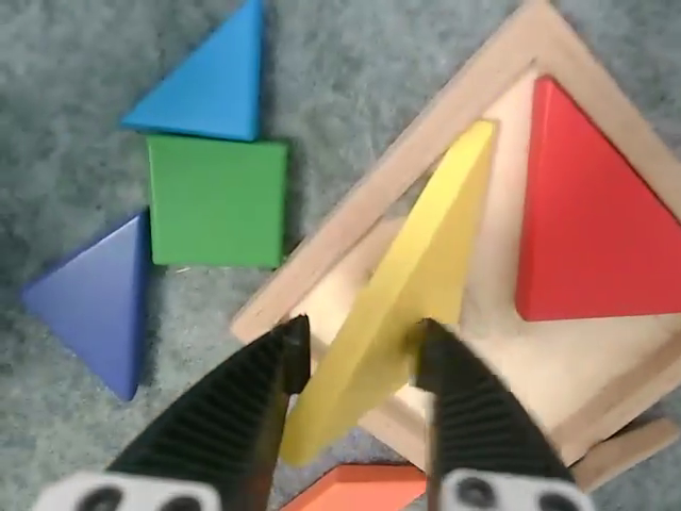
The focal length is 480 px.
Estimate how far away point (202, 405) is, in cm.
9.5
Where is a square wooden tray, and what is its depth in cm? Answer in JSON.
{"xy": [404, 171], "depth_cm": 12.9}
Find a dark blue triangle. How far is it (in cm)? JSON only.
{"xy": [97, 299], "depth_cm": 14.0}
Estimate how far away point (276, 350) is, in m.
0.114
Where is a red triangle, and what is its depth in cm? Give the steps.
Position in the image: (585, 224)
Opposite edges: (526, 199), (658, 199)
Size in the image = 658 - 526 = 132 px
Actual size ≈ 3.5 cm
Distance = focal length * actual size / size in the image = 480 * 3.5 / 132 = 12.7 cm
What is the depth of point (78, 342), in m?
0.145
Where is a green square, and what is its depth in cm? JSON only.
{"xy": [215, 201], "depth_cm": 12.8}
